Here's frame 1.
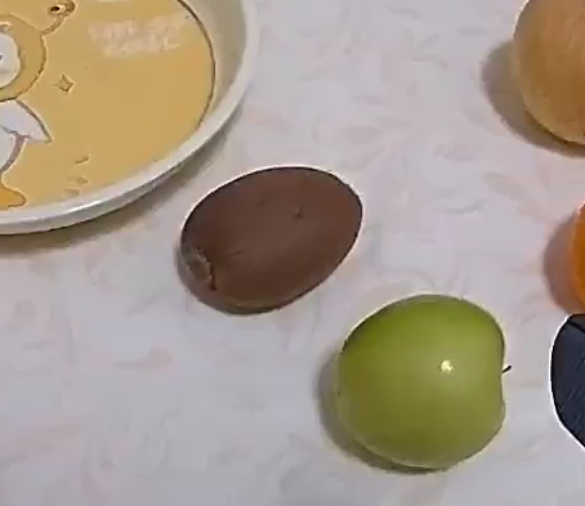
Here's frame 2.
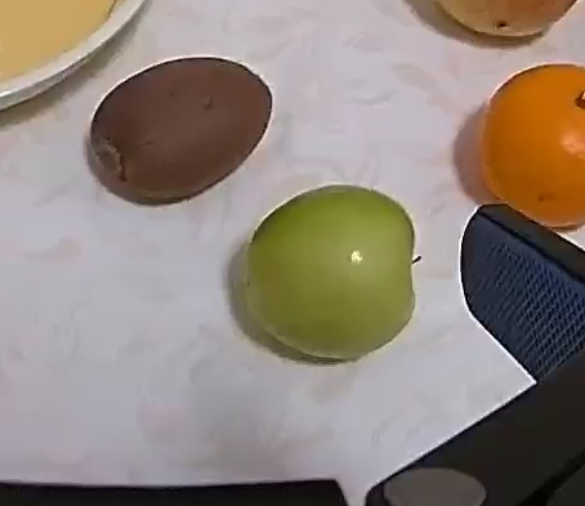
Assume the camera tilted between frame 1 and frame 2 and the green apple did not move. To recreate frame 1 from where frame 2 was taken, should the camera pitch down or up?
Up
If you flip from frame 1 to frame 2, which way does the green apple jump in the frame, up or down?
Up
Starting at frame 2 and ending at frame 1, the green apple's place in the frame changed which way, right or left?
Right
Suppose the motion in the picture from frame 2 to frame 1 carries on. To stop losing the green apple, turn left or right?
Right
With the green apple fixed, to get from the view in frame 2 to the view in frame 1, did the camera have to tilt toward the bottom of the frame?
No
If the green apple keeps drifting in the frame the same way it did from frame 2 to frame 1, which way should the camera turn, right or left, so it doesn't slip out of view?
Right
